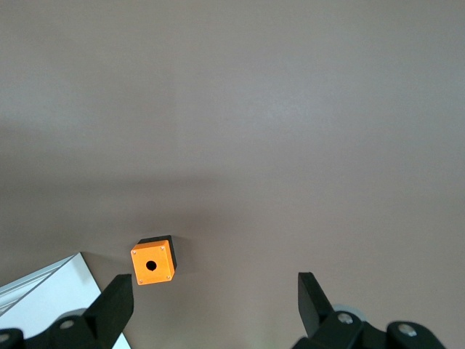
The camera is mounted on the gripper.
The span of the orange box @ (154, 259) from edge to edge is 8.5 centimetres.
